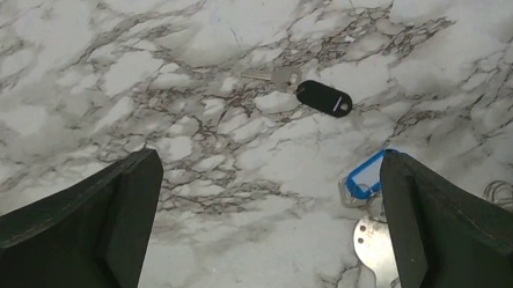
In the gripper's forward direction, the gap from the tips to the small black oval tag measures 16.4 centimeters.
The side-to-side move that centers the gripper on the small black oval tag is 3.0 centimeters to the right.
